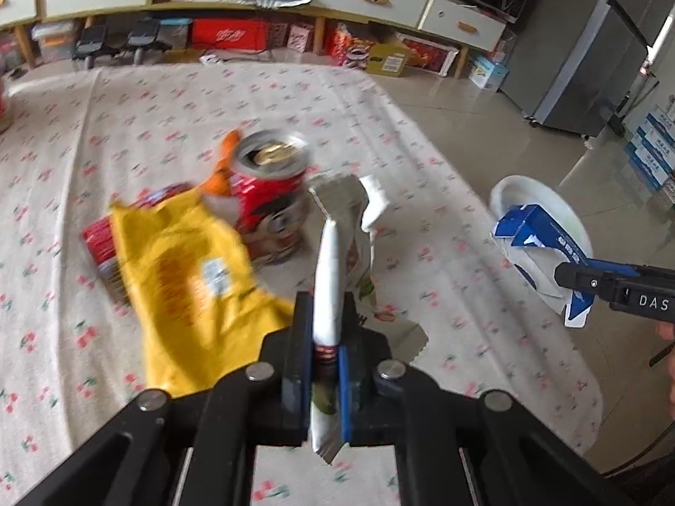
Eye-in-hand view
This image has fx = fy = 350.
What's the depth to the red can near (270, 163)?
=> 19.8 cm.
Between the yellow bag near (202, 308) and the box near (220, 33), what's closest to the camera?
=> The yellow bag.
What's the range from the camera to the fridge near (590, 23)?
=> 101.3 cm.
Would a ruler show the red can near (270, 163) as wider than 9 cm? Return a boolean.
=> False
